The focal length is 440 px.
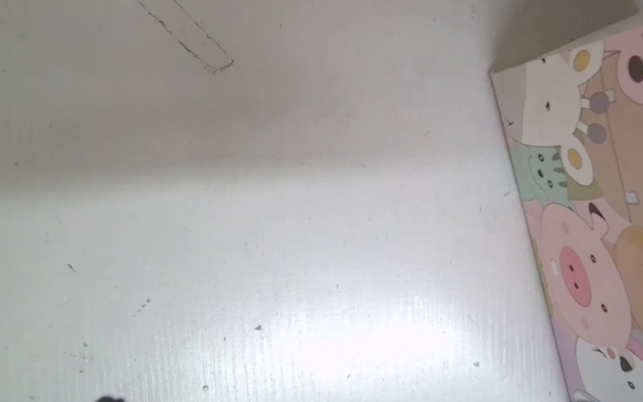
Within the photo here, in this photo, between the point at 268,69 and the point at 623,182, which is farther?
the point at 268,69

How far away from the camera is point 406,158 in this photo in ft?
0.763

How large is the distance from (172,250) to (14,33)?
0.365ft

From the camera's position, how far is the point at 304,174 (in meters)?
0.224

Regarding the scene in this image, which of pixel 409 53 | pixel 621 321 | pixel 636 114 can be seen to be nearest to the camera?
pixel 636 114

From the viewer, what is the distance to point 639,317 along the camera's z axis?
0.184m

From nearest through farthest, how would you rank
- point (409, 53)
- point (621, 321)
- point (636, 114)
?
point (636, 114) < point (621, 321) < point (409, 53)

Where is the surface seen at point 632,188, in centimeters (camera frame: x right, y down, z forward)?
(12.2, -0.5, 16.5)

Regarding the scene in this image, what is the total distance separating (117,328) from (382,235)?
0.439 feet

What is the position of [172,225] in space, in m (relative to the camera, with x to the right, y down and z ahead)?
(-0.070, 0.010, 0.216)

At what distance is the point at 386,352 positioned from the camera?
0.789ft

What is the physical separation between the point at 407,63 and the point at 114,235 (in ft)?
0.537

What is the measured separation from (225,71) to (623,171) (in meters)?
0.178

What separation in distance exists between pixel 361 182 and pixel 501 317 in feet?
0.365

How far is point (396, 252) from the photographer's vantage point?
236mm

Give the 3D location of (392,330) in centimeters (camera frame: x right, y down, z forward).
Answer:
(3.9, 6.4, 24.0)

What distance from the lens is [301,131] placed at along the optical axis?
222 millimetres

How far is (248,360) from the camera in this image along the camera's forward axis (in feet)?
0.747

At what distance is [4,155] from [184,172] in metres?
0.074

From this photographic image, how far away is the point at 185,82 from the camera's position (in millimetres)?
211

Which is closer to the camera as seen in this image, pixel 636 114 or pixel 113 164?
pixel 636 114

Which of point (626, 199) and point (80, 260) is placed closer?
point (626, 199)

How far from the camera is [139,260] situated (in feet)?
0.704
